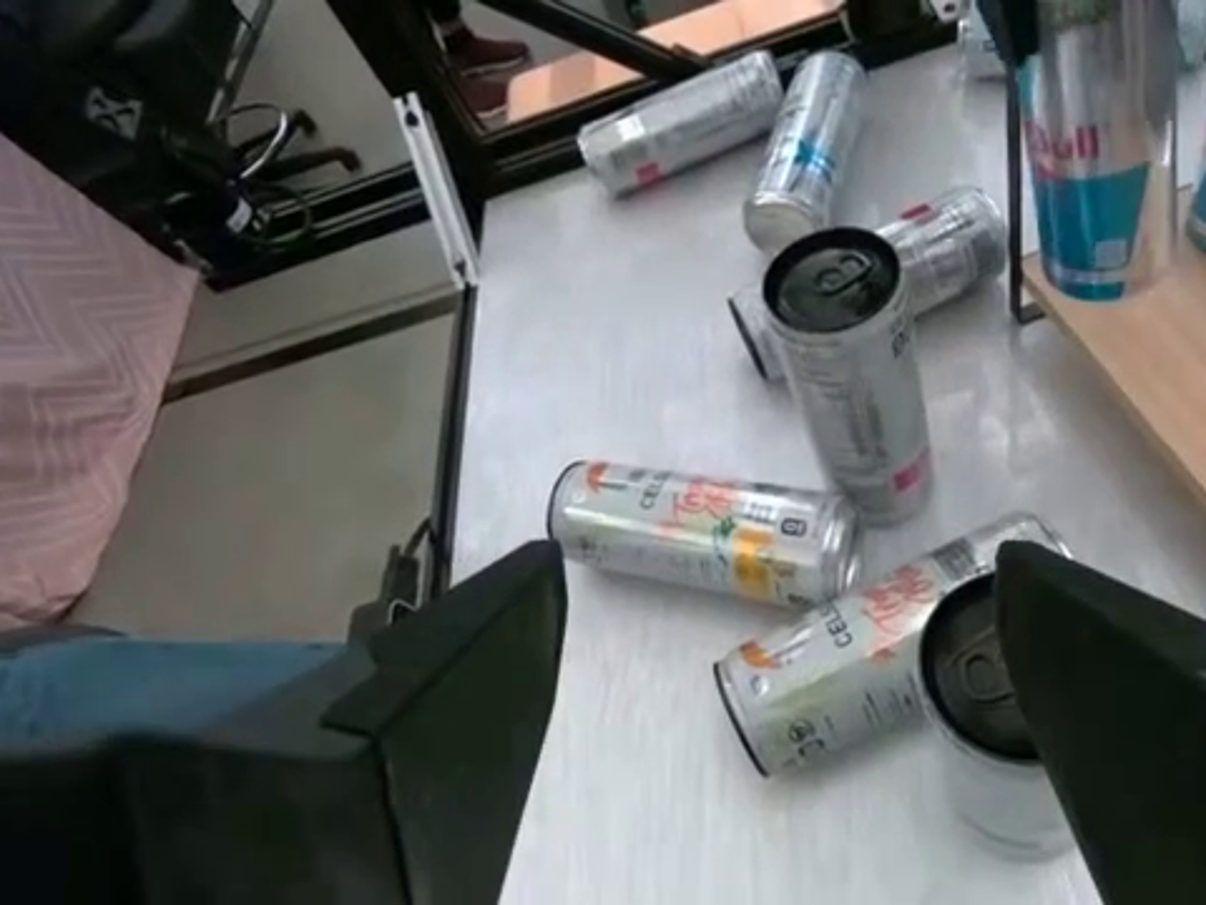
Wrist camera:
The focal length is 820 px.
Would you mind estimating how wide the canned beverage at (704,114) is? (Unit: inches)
2.2in
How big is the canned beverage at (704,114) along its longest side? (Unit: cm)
15.3cm
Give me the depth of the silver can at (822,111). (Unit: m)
0.542m
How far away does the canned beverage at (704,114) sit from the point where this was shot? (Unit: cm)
59.7cm
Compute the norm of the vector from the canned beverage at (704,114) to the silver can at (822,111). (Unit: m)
0.098m
